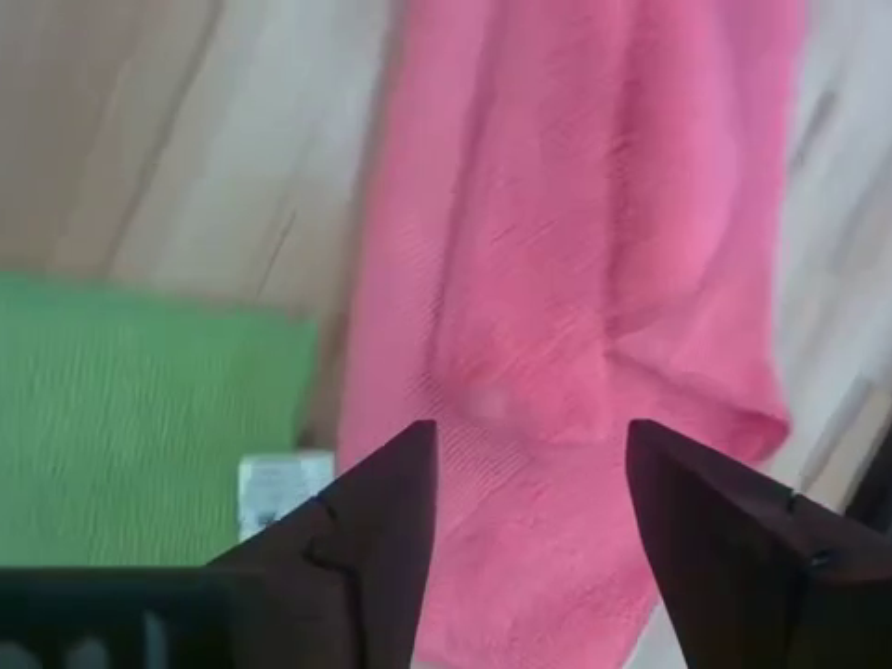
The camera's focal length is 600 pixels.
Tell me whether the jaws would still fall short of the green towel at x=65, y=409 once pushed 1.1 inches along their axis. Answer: no
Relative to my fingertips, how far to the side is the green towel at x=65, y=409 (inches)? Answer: 3.9 to the left
